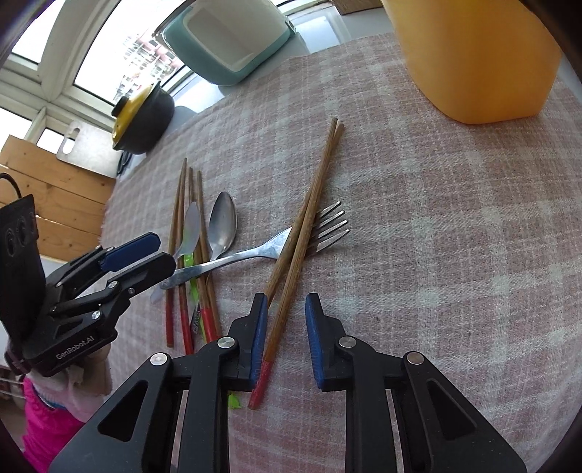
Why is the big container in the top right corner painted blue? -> It isn't blue; that container is yellow.
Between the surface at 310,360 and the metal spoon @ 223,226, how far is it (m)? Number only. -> 0.121
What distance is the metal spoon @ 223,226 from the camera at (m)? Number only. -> 0.178
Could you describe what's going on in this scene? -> Several thin wooden sticks with coloured ends and some metal cutlery lie on a woven, greyish-brown surface. Black gripper parts reach in from the left and the bottom, and a few containers stand around the far edges. Bright windows are visible in the upper left.
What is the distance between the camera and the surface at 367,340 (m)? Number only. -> 0.111
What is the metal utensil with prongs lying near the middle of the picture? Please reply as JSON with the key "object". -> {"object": "fork"}
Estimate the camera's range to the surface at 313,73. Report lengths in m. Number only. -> 0.182
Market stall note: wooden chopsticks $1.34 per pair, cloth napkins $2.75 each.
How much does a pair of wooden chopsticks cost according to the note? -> $1.34 per pair
